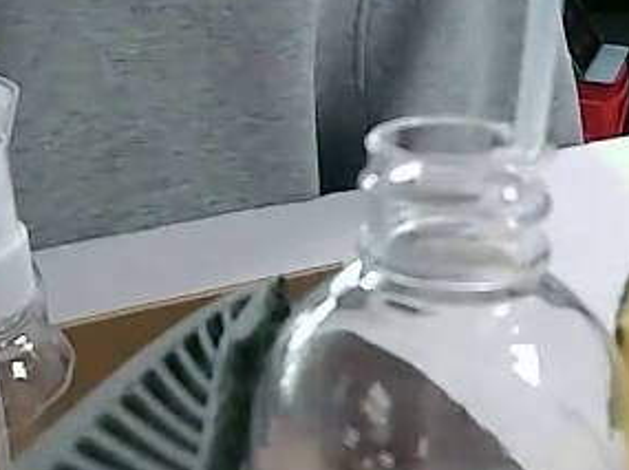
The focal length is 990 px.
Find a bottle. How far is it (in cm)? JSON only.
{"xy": [442, 411], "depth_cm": 9.9}
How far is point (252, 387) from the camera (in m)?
0.106
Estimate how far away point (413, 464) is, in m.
0.099
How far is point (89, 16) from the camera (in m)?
0.446
